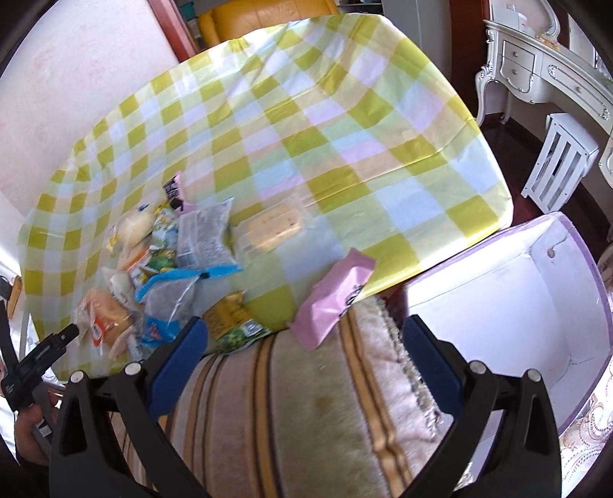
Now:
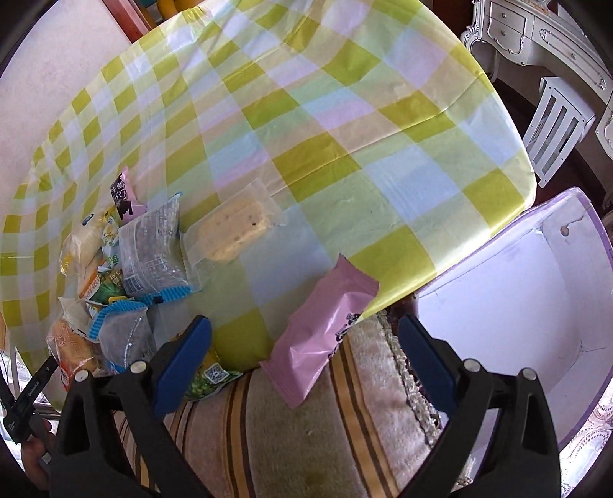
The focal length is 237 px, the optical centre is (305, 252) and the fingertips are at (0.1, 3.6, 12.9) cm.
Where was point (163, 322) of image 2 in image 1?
[204, 294]
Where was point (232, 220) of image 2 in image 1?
[275, 220]
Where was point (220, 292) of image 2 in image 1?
[258, 273]
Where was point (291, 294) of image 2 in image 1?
[314, 274]
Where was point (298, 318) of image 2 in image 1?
[318, 288]
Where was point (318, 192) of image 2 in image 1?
[339, 207]
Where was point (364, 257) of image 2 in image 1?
[368, 252]
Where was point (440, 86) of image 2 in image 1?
[438, 131]
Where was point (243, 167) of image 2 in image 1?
[283, 185]
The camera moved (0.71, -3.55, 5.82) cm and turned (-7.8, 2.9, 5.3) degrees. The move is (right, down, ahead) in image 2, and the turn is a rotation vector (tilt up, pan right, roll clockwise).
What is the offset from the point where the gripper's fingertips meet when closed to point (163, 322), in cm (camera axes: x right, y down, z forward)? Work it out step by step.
Same point in image 1: (204, 294)
Lens distortion: too large to triangulate
Depth by eye: about 16.4 cm
Right of the camera: about -11.8 cm
Down from the camera: about 5.8 cm
Offset = (right, down, depth) - fingertips = (-11.8, 5.8, 16.4) - (0.1, 3.6, 12.9) = (-11.9, 2.2, 3.5) cm
Between the fingers? no
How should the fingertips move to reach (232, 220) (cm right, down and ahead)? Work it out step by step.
Same point in image 1: (275, 220)
Lens distortion: small
With the camera's turn undone = (275, 220) rotated by (7.8, -2.9, -5.3) degrees = (257, 190)
Disparity in y = 190 - 220 = -30 px
Pixels from centre = 190 - 252 = -62 px
Depth = (focal length * move down - pixels from centre * move ahead) / disparity = (237 * (-3.55) - (-62) * 5.82) / (-30) = (-841.35 - (-360.84)) / (-30) = -480.51 / (-30) = 16.0 cm
Right of the camera: about -5.2 cm
Down from the camera: about -2.3 cm
Offset = (right, down, depth) - fingertips = (-5.2, -2.3, 16.0) - (0.1, 3.6, 12.9) = (-5.3, -5.9, 3.1) cm
Between the fingers? no
